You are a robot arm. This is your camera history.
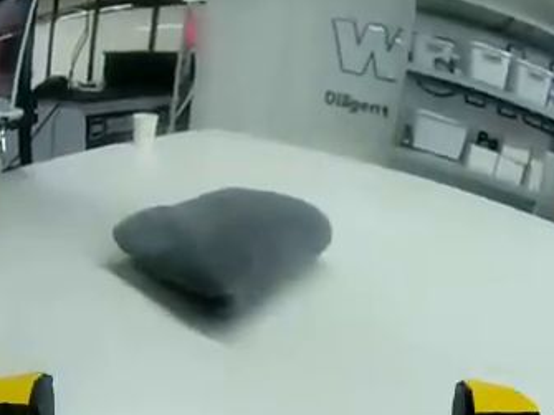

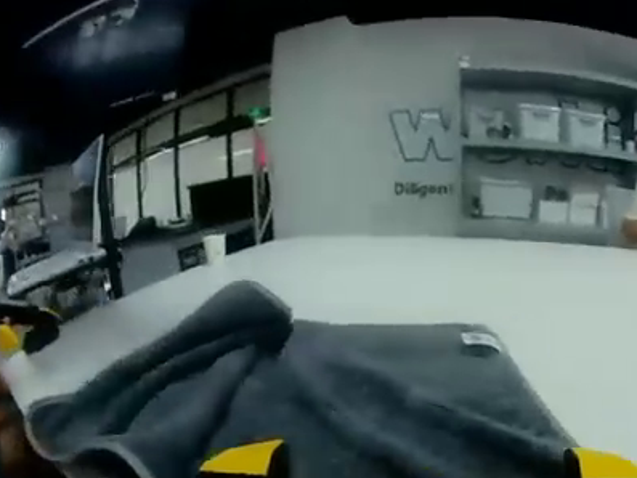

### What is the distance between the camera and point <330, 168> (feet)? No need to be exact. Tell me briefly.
Somewhere near 10 feet.

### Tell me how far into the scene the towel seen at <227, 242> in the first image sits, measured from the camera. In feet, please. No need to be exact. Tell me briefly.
The towel seen at <227, 242> in the first image sits about 1 foot away.

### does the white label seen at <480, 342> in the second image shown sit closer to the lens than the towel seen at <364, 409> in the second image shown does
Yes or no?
No

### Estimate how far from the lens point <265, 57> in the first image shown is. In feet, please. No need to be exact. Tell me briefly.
That's 9 feet.

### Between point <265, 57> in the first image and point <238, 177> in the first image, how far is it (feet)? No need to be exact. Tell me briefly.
Roughly 8 feet.

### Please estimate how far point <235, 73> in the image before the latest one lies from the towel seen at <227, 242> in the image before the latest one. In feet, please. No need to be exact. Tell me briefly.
About 9 feet.

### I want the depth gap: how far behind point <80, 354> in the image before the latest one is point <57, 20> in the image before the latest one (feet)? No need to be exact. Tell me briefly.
12 feet farther.

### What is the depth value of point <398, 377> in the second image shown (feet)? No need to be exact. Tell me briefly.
It's 1 foot away.

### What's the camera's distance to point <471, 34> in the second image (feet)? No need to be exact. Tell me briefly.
It's about 8 feet away.

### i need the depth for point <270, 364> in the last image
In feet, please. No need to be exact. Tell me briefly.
Estimated at 1 foot.

